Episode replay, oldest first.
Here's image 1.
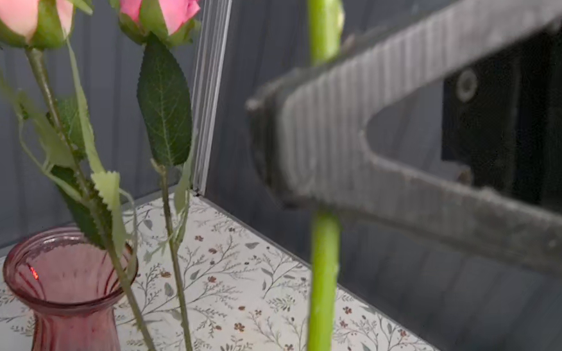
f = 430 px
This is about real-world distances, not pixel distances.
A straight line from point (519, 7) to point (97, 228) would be 8.5 inches long.
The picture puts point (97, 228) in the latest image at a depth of 9.1 inches.
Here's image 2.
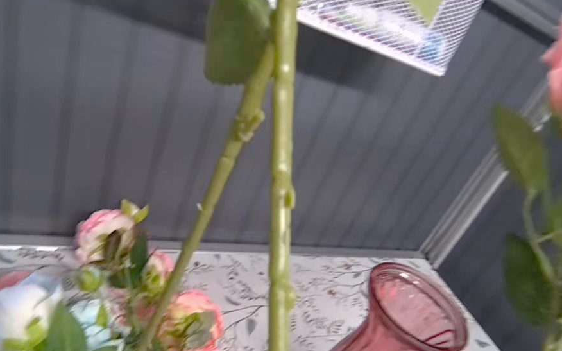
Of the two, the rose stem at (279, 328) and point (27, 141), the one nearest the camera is the rose stem at (279, 328).
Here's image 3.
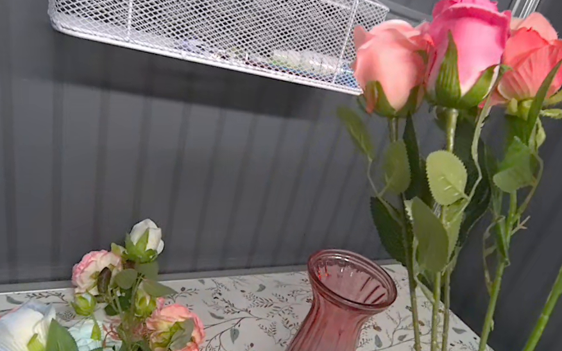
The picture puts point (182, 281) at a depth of 28.1 inches.
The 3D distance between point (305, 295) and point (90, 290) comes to 14.4 inches.
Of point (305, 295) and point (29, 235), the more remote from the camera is point (305, 295).
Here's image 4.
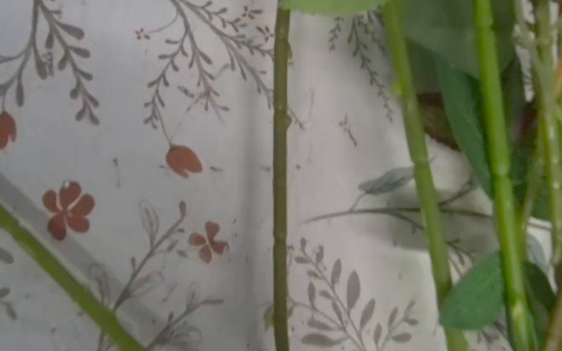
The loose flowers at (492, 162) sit 4.9 inches from the camera.
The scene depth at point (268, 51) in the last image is 6.1 inches.
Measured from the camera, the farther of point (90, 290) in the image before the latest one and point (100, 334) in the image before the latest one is point (90, 290) in the image before the latest one.
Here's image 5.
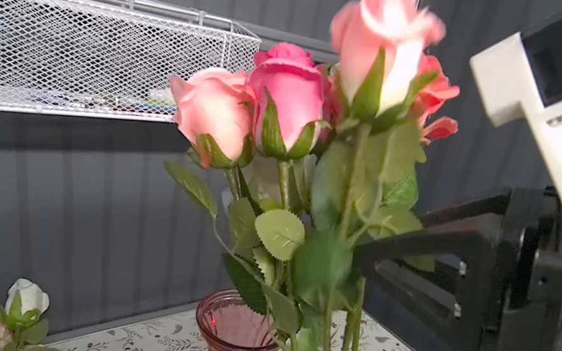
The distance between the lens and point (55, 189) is 24.1 inches.
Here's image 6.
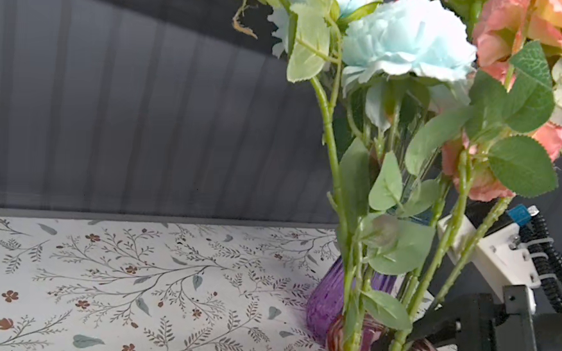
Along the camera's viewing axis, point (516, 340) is 9.6 inches out.
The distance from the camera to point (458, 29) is 8.4 inches.
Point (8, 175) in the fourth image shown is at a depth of 5.4 inches.
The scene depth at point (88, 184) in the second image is 22.4 inches.
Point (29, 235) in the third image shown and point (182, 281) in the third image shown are 9.3 inches apart.
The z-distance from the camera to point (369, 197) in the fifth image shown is 10.0 inches.
